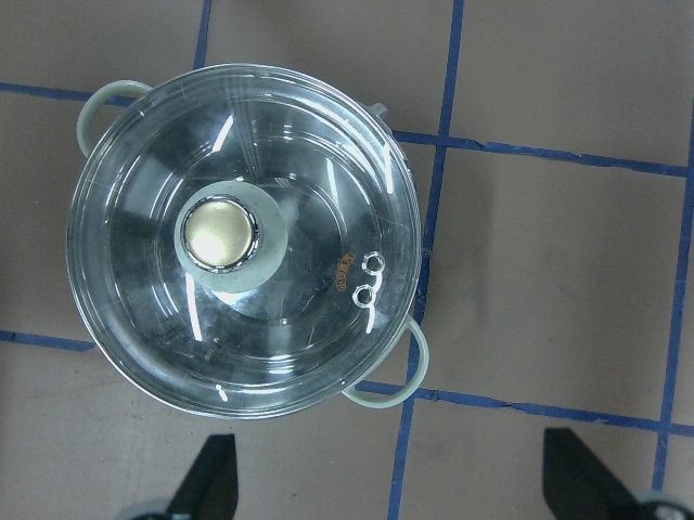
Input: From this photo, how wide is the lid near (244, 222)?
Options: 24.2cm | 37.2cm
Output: 24.2cm
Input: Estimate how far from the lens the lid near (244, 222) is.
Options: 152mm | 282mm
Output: 282mm
